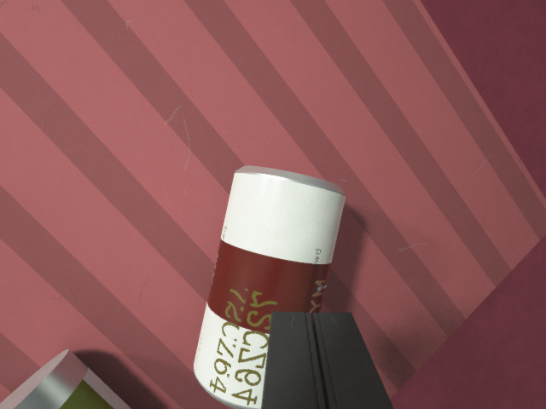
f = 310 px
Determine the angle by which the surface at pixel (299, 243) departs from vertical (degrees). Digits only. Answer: 86
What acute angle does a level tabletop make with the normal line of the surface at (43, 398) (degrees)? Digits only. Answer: 37
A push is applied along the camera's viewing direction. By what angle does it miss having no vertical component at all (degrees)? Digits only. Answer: 77
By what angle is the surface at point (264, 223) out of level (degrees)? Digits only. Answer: 29
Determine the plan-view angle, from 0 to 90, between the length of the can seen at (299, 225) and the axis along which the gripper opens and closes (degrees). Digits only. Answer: 78
